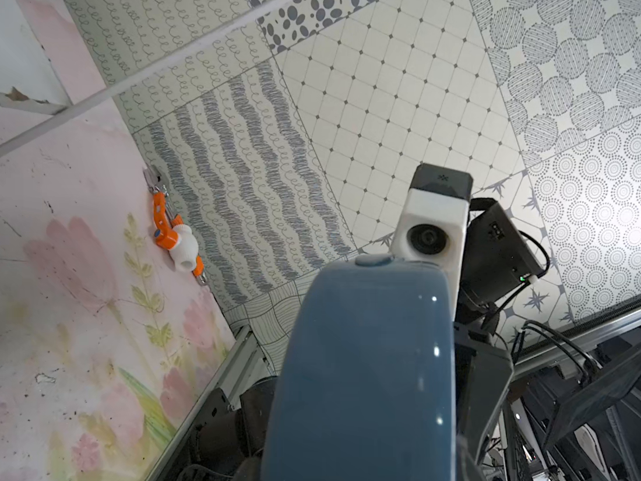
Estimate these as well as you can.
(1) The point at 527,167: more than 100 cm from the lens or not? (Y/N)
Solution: N
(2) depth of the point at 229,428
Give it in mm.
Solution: 450 mm
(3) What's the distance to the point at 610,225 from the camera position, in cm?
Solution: 70.3 cm
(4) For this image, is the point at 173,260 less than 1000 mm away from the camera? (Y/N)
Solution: Y
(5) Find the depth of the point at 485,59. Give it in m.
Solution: 0.669 m
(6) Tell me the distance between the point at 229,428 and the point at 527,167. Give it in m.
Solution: 0.631 m
